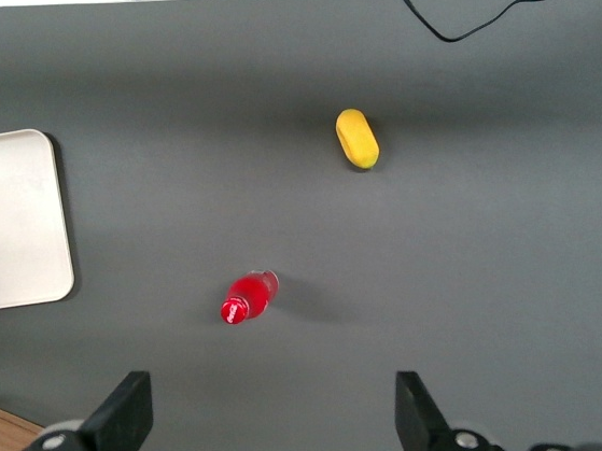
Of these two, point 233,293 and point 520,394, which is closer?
point 233,293

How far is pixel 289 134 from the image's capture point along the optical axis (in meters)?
0.636

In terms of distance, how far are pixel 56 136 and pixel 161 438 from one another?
1.654ft

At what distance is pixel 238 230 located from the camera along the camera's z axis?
0.646m

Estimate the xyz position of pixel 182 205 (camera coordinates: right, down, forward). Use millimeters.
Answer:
(-181, -31, 651)

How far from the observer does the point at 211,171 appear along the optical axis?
64.7cm

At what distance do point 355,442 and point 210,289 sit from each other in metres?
0.323

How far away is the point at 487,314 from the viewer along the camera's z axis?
0.625 metres

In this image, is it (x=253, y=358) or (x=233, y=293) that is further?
(x=253, y=358)

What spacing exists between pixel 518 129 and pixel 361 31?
0.264 m

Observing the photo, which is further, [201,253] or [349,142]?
[201,253]

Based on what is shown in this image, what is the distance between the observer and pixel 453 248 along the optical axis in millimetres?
623

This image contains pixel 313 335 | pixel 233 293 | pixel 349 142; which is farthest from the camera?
pixel 313 335

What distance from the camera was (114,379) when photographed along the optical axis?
2.229ft

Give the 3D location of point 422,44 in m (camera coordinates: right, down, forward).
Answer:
(0.174, -0.259, 0.621)

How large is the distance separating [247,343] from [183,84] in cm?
40.6

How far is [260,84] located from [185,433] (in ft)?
1.818

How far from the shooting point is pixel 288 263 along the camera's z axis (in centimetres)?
64.1

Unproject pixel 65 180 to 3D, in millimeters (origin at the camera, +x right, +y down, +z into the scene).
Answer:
(-366, -70, 664)

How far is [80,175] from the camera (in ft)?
2.175

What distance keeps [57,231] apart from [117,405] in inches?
25.19

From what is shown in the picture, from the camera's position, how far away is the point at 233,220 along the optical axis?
0.646m

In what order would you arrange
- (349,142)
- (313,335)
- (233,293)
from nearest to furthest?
(233,293) < (349,142) < (313,335)
